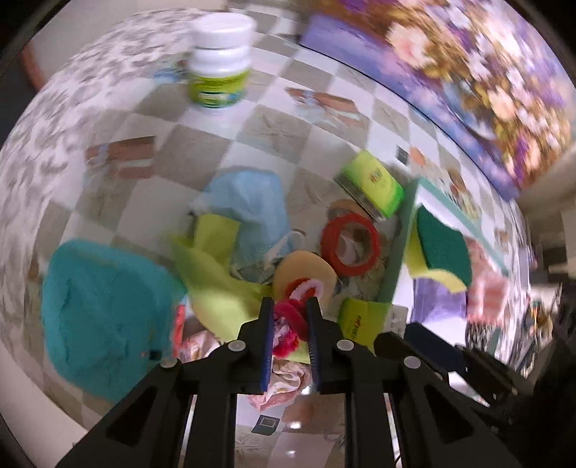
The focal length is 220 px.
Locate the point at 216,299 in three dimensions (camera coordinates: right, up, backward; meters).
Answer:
(-0.044, -0.032, -0.130)

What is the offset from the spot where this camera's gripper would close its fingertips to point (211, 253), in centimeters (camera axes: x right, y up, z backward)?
(-5.1, 3.1, -1.4)

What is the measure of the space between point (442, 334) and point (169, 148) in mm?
373

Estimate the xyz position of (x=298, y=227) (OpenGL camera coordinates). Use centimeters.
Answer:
(1.0, 1.8, -19.3)

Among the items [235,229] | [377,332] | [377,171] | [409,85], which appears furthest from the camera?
[409,85]

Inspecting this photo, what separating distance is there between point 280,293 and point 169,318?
8.7cm

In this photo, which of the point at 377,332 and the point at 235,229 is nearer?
the point at 377,332

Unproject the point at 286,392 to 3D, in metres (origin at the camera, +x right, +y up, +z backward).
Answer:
(-0.001, -0.115, -0.148)

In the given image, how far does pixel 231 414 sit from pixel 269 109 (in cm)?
25.5

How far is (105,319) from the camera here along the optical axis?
68mm

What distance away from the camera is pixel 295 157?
0.204m

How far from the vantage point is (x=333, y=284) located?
0.173 meters

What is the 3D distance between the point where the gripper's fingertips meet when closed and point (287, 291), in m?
0.021

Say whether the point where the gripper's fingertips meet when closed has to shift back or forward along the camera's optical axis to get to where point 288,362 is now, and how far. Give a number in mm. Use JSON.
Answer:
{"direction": "forward", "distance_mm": 20}

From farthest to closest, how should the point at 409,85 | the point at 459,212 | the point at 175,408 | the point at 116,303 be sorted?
the point at 409,85 → the point at 459,212 → the point at 116,303 → the point at 175,408

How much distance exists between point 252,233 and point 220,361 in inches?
4.21

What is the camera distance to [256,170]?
0.192 m

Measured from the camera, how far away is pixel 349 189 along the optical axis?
0.670 feet

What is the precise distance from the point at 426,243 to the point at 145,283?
0.213m

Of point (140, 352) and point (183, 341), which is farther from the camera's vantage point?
point (183, 341)

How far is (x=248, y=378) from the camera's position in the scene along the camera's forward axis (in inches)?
2.61

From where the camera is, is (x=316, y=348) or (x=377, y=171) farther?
(x=377, y=171)

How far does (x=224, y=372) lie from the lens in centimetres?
6.5

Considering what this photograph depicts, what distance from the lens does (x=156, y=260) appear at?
158 mm

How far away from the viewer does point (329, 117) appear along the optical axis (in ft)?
0.739

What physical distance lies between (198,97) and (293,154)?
112mm

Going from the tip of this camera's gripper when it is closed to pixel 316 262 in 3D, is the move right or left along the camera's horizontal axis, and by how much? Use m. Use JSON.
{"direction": "right", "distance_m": 0.023}
